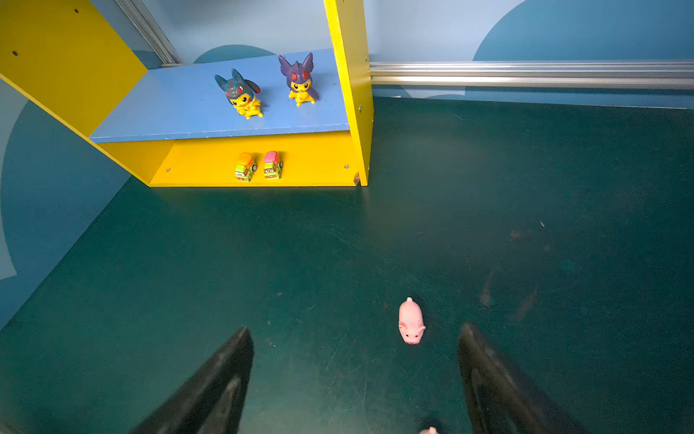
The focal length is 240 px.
**Question:** Figure out whether the small pink soft-plastic pig near x=410, y=326 lies left or right of the hand.
**Answer:** Right

**Question:** How far is the small pink soft-plastic pig near x=410, y=326 in front of your fingers, counting only the gripper's forward direction?
**Answer:** 0.154 m

